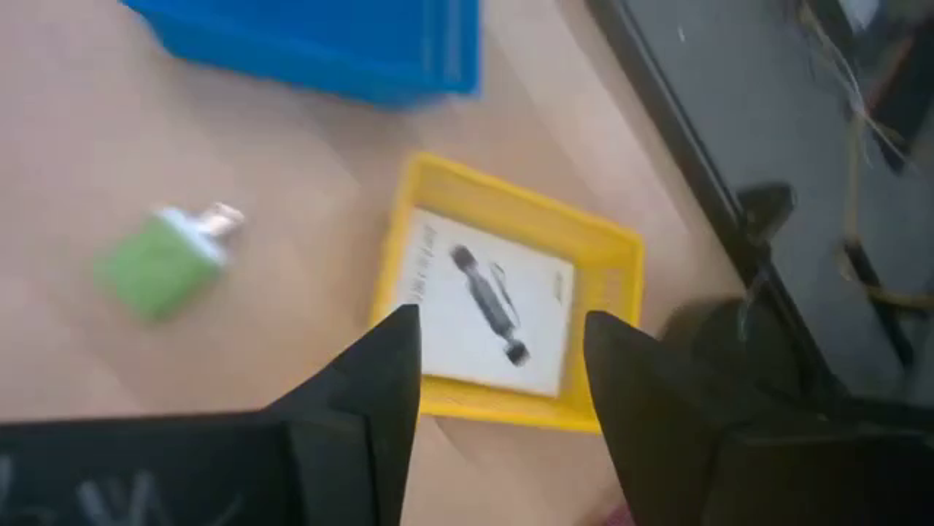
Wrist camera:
**Please say distance from gripper finger tip until the yellow bin near 613,275.**
0.194 metres

